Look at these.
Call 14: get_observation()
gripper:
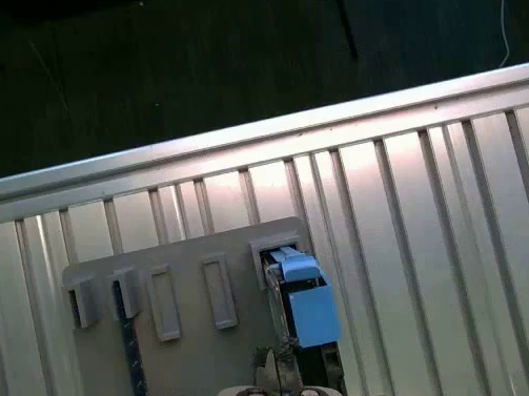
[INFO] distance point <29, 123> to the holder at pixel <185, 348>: 107 cm
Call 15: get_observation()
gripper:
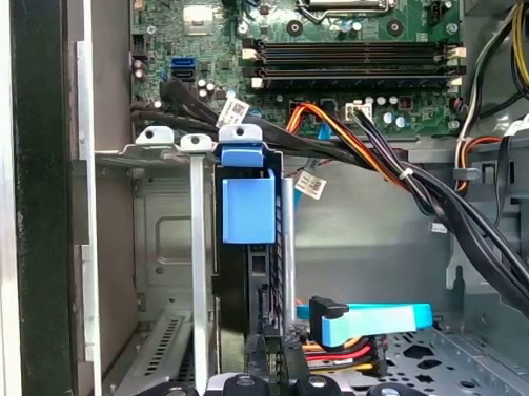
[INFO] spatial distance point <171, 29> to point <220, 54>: 4 cm
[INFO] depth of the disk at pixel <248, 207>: 17 cm
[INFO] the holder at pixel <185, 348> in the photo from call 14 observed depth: 34 cm
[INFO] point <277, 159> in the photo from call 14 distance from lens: 36 cm
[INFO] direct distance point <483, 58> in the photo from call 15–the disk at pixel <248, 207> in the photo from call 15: 24 cm
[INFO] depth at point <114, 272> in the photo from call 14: 34 cm
